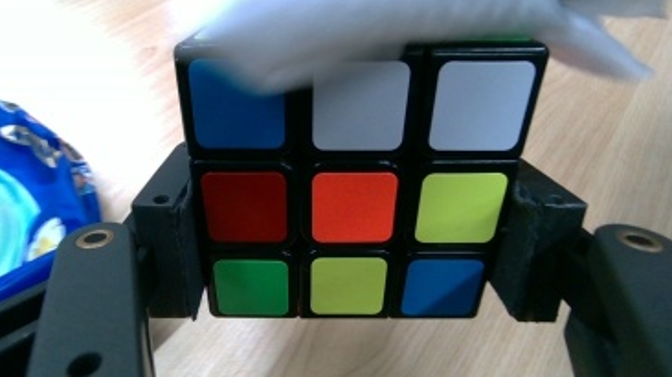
Quick check: width of the puzzle cube at (x=360, y=181)?
Answer: Approx. 5.8 centimeters.
